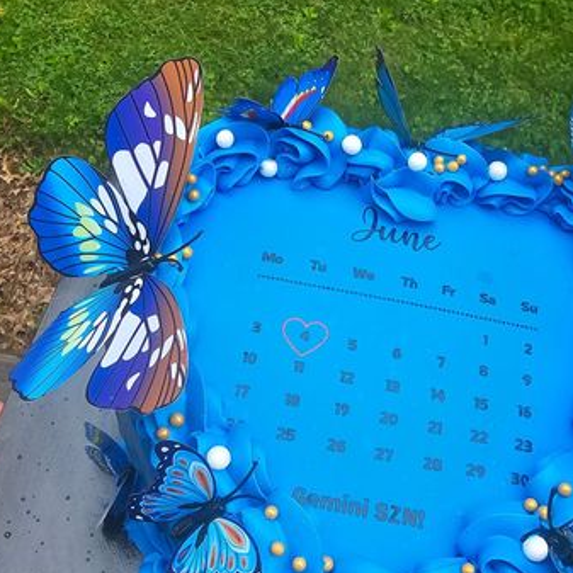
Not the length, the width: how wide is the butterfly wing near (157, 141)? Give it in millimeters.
29
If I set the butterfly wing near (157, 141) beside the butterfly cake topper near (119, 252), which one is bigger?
butterfly cake topper
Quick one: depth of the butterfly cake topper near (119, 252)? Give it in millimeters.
453
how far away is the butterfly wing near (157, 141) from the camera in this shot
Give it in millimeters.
443
